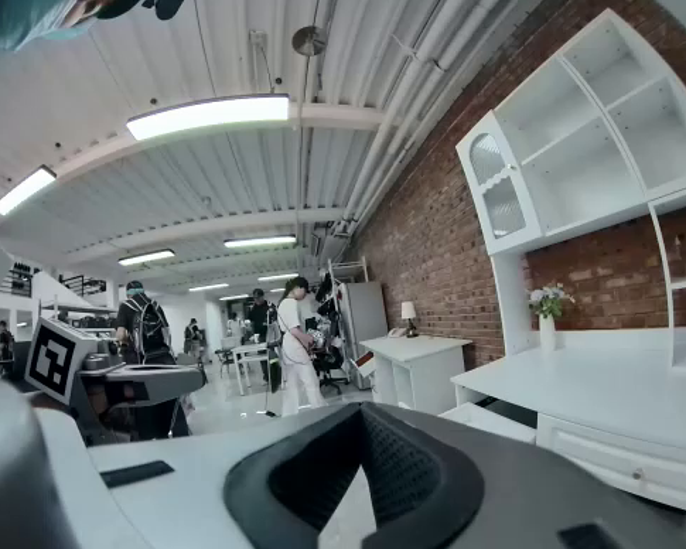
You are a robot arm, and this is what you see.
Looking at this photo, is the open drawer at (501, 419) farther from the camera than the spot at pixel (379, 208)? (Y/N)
N
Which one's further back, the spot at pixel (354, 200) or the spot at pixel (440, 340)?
the spot at pixel (354, 200)
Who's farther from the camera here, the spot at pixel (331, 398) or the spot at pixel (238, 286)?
the spot at pixel (238, 286)
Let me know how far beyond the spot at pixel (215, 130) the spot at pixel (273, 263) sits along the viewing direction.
10 ft
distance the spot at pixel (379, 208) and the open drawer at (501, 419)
9 ft
